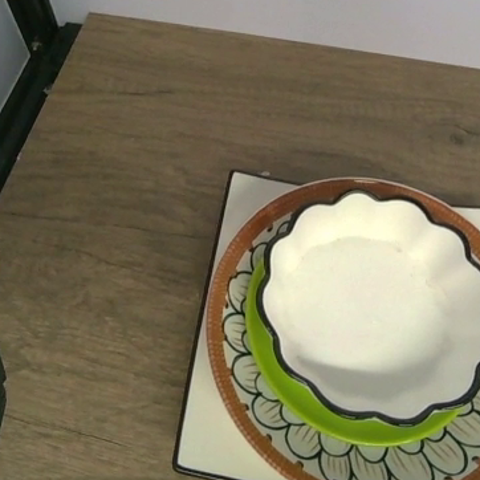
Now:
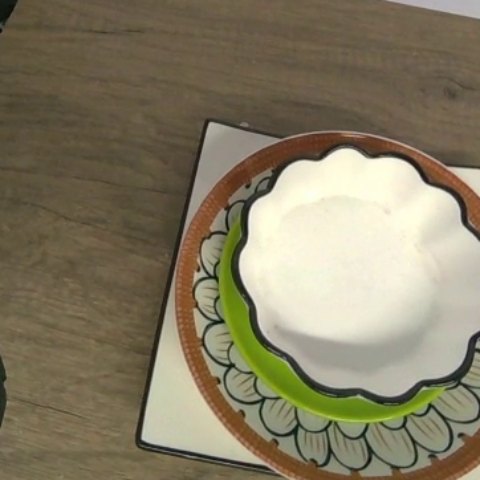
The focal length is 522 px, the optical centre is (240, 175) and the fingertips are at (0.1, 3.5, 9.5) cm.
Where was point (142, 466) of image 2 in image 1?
out of view
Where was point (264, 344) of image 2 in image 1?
[287, 371]
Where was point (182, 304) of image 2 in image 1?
[212, 337]
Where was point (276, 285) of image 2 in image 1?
[297, 319]
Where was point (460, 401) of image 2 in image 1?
[474, 426]
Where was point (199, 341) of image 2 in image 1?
[229, 371]
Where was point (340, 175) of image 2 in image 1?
[353, 218]
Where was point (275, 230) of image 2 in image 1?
[294, 268]
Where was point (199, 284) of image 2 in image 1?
[228, 319]
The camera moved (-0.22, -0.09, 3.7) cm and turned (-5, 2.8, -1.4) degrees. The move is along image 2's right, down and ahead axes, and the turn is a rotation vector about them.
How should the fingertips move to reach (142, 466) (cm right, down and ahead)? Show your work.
Match in image 1: out of view, so can't triangulate
Depth by eye ≈ 29.7 cm
Right of the camera = (x - centre x) · depth / focal length = (142 - 240) · 29.7 / 522 = -5.6 cm
Down from the camera = (y - centre y) · depth / focal length = (466 - 175) · 29.7 / 522 = 16.6 cm
Offset = (right, down, depth) - fingertips = (-5.6, 16.6, 29.7) - (0.1, 3.5, 9.5) = (-5.7, 13.1, 20.2) cm
Between the fingers? no
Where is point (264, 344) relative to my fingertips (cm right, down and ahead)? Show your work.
Match in image 1: (287, 371)
Lens distortion: small
Without the rotation = (287, 371) rotated by (5, -2.8, 1.4) degrees = (256, 321)
Disparity in y = 321 - 344 = -23 px
Pixels from centre = 321 - 175 = 146 px
Depth = (focal length · move down - pixels from centre · move ahead) / disparity = (522 · (-0.09) - 146 · 3.7) / (-23) = (-46.98 - 540.2) / (-23) = -587.18 / (-23) = 25.5 cm
Right of the camera = (x - centre x) · depth / focal length = (264 - 240) · 25.5 / 522 = 1.2 cm
Down from the camera = (y - centre y) · depth / focal length = (344 - 175) · 25.5 / 522 = 8.3 cm
Offset = (right, down, depth) - fingertips = (1.2, 8.3, 25.5) - (0.1, 3.5, 9.5) = (1.1, 4.8, 16.0) cm
Between the fingers? no
